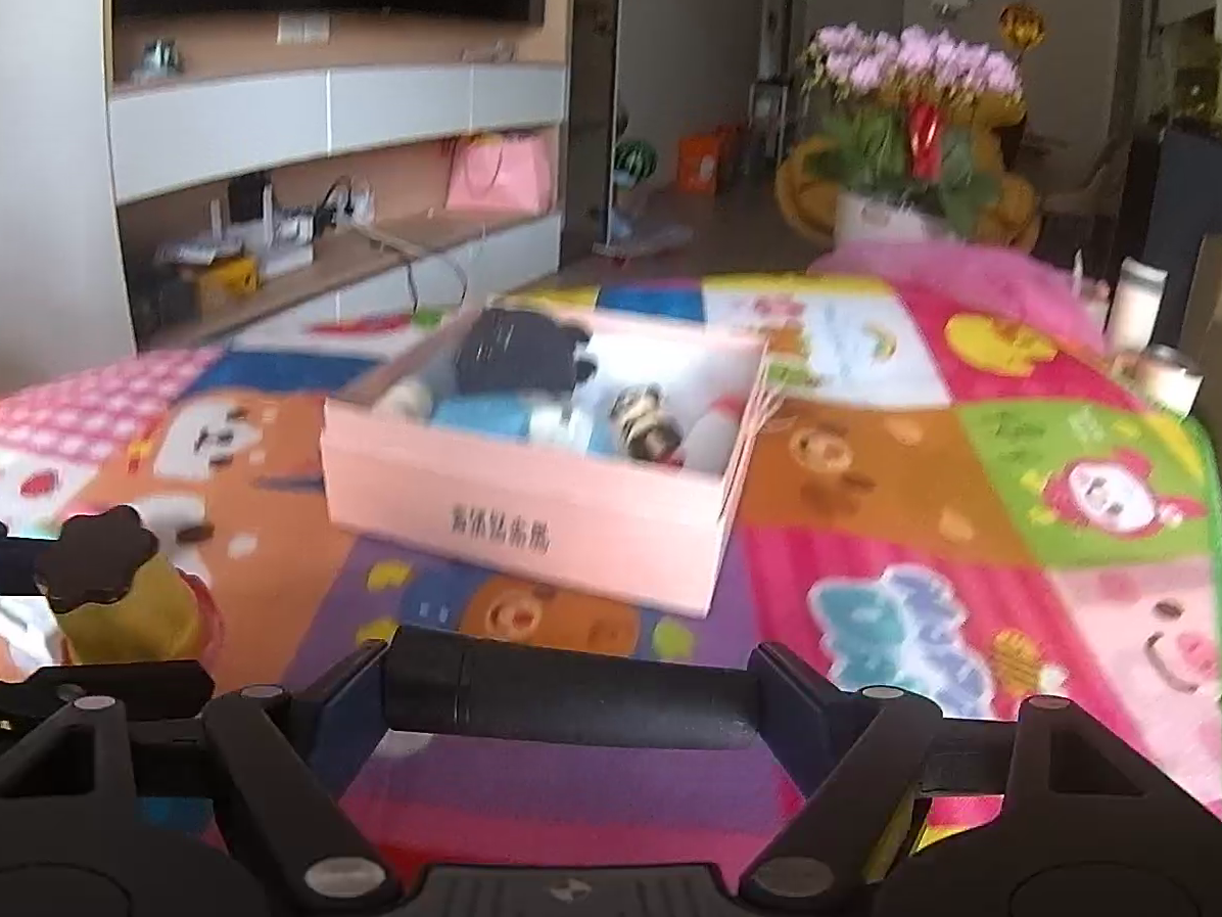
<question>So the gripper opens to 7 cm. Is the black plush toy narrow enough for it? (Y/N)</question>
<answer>Y</answer>
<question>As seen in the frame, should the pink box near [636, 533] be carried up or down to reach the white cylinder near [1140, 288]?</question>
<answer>up</answer>
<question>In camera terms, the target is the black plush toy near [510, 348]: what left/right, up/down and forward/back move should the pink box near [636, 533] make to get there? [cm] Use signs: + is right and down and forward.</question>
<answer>-6.3, -9.7, 10.8</answer>
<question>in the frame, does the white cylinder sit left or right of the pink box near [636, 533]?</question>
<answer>right</answer>
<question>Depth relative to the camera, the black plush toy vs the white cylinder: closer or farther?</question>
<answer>closer</answer>
